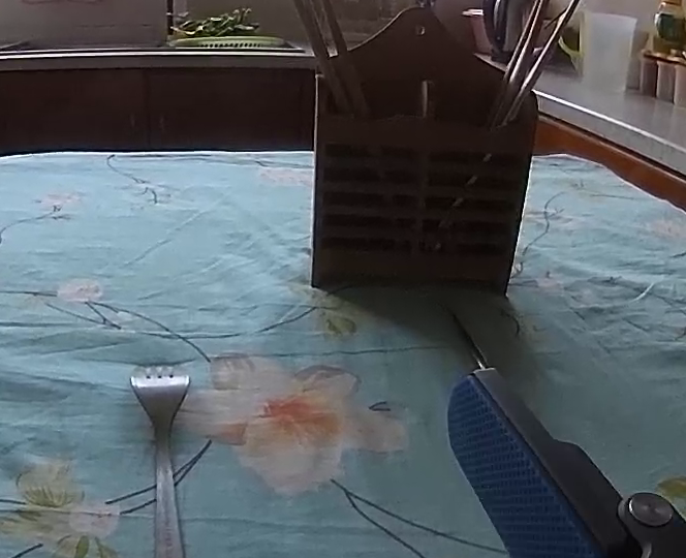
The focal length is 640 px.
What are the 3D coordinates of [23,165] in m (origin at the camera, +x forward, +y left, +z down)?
(0.659, 0.364, -0.126)

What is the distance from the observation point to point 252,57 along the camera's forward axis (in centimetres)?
143.6

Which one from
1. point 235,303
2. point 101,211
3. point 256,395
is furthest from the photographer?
point 101,211

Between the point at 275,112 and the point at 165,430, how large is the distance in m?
1.290

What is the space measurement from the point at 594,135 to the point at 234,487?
896mm

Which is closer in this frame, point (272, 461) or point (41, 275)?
point (272, 461)

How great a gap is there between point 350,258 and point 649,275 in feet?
0.894

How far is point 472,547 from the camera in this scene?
25.0 cm

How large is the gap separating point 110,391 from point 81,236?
0.222 meters

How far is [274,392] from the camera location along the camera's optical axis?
13.33 inches

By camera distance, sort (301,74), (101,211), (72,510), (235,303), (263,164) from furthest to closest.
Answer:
(301,74) > (263,164) > (101,211) > (235,303) > (72,510)

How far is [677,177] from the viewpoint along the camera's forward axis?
77.8 centimetres

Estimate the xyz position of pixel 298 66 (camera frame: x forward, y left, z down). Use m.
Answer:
(1.462, 0.097, -0.501)

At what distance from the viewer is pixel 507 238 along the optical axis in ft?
1.516

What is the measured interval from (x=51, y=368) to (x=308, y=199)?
34.2 cm

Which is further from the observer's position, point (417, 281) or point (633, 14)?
point (633, 14)

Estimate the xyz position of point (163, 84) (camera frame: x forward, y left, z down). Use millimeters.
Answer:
(1410, 414, -457)

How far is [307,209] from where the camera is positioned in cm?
59.7

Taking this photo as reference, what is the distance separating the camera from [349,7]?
1.853 metres

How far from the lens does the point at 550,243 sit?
22.44 inches

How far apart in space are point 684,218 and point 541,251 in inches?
9.97

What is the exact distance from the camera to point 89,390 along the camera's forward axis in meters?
0.317

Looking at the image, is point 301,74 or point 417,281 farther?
point 301,74
